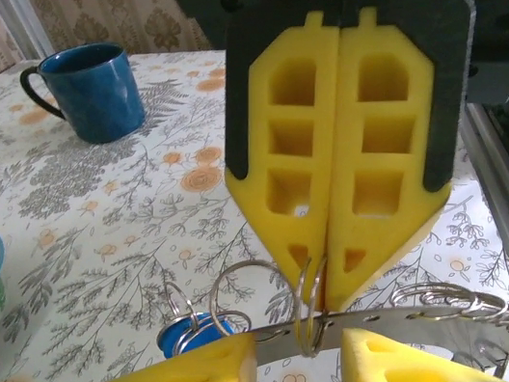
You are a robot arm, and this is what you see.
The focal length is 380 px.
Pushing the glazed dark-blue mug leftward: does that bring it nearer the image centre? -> no
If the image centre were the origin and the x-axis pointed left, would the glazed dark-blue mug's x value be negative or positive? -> positive
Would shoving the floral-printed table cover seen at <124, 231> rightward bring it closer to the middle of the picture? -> yes
